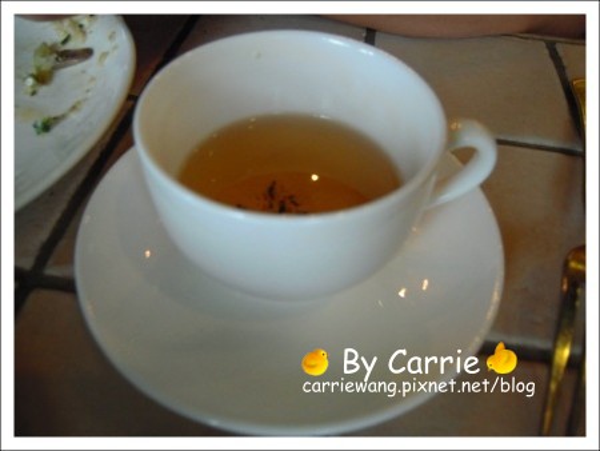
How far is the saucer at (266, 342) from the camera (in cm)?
18.7
